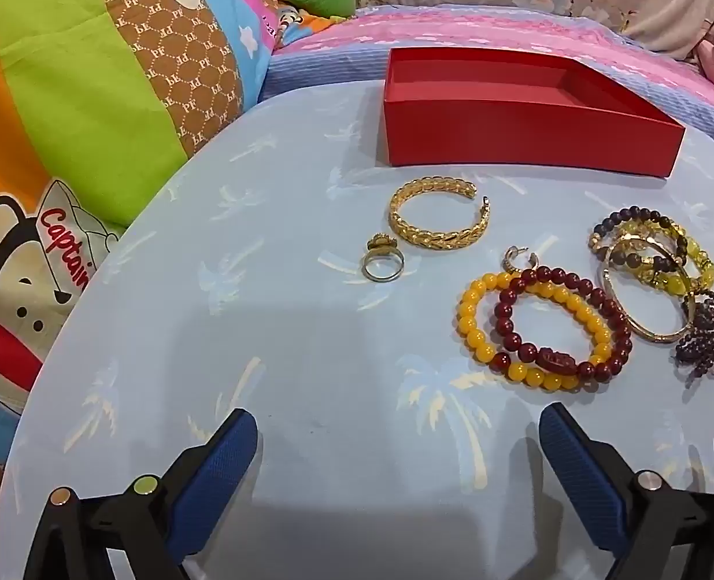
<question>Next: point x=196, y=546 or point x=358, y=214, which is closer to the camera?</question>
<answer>Point x=196, y=546.</answer>
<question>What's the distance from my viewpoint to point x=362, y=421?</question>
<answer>12.2 centimetres.</answer>
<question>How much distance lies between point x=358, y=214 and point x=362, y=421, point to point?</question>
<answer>12.3 centimetres.</answer>
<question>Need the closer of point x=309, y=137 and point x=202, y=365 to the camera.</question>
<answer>Point x=202, y=365.</answer>
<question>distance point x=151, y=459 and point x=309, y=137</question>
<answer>27.5 centimetres.</answer>
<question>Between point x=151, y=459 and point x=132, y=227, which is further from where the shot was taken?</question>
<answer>Point x=132, y=227.</answer>
